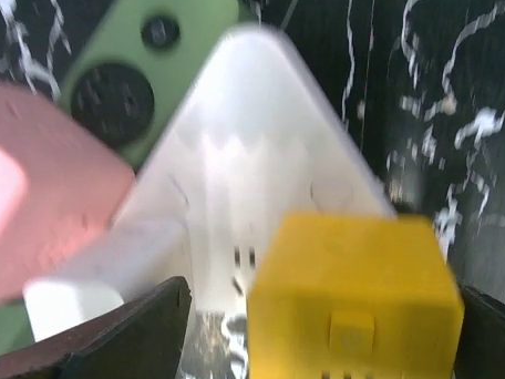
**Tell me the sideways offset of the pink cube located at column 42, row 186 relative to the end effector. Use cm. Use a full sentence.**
With respect to the gripper tips, the lateral displacement of the pink cube located at column 42, row 186 is 7.8 centimetres left.

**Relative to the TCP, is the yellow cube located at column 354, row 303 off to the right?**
yes

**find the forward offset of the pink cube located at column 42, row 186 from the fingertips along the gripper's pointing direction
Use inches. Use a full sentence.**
Only counting the approach direction, the pink cube located at column 42, row 186 is forward of the fingertip plane by 0.4 inches.

